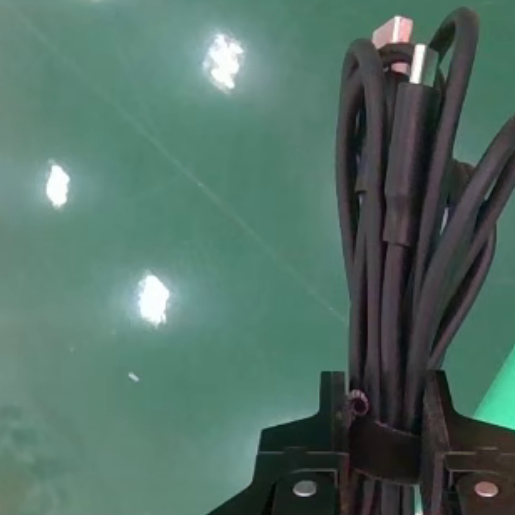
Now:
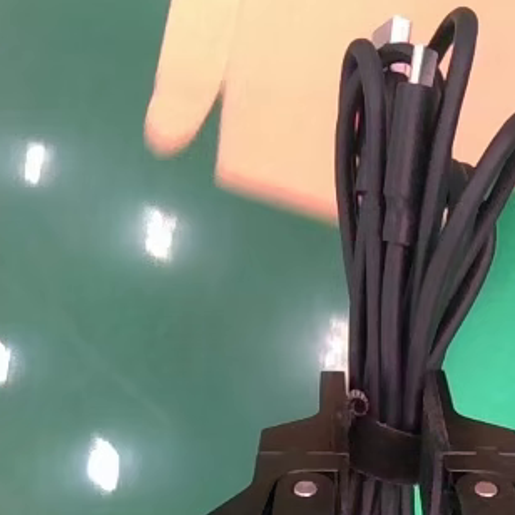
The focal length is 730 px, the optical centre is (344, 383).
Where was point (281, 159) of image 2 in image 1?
out of view
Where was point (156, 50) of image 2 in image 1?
out of view
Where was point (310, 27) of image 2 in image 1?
out of view
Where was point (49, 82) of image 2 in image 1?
out of view
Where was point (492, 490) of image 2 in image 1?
on the gripper
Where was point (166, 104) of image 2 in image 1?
out of view
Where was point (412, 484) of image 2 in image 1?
on the gripper
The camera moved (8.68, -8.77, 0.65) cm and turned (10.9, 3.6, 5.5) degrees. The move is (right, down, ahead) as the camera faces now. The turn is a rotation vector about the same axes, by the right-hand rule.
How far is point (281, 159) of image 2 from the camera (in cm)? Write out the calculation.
In image 1: out of view, so can't triangulate
Estimated depth ≈ 43.4 cm
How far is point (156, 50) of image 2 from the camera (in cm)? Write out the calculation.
In image 1: out of view, so can't triangulate
Estimated depth ≈ 50.1 cm
